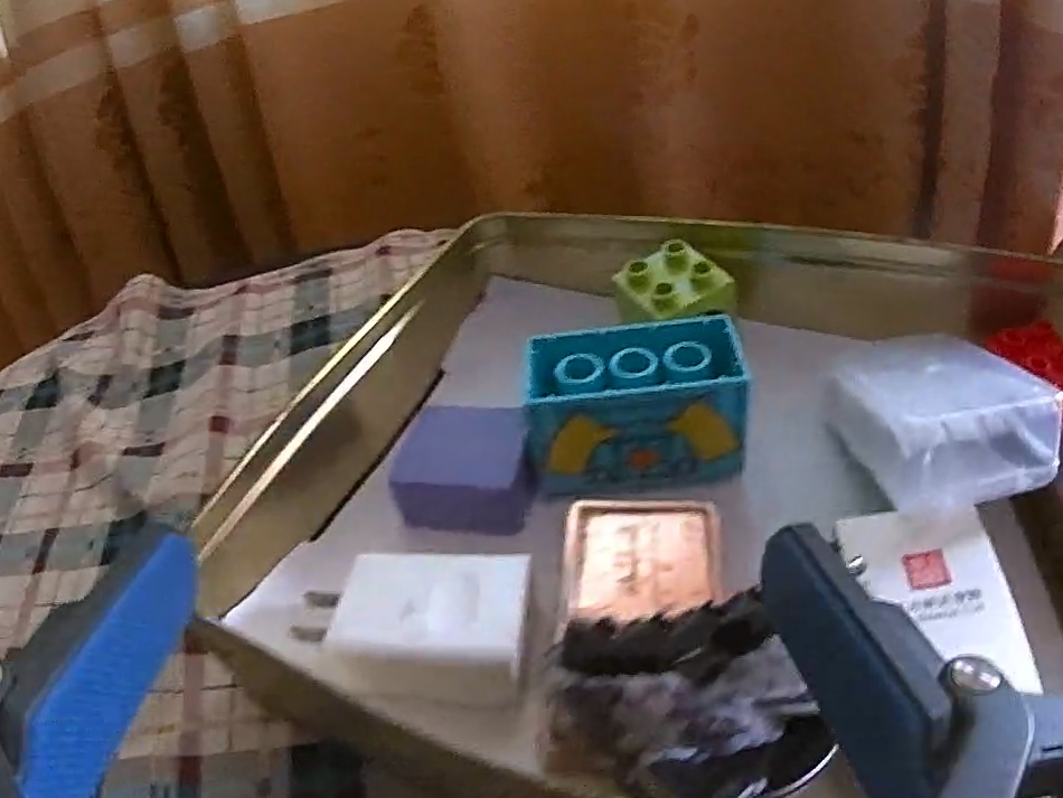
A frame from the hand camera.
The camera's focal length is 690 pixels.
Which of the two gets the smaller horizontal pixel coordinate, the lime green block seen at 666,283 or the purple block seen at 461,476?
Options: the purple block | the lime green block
the purple block
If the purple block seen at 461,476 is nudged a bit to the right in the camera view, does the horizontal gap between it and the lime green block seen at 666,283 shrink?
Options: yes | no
yes
